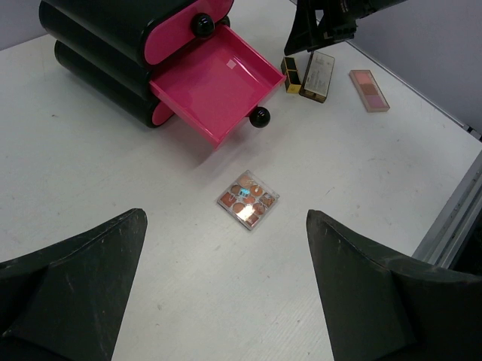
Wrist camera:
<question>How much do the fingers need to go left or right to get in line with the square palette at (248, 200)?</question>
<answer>The left/right displacement of the square palette at (248, 200) relative to the tool tip is 2.3 centimetres to the right.</answer>
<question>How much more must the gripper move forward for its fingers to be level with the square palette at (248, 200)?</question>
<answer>The along-axis distance from the fingertips to the square palette at (248, 200) works out to 17.7 centimetres.</answer>
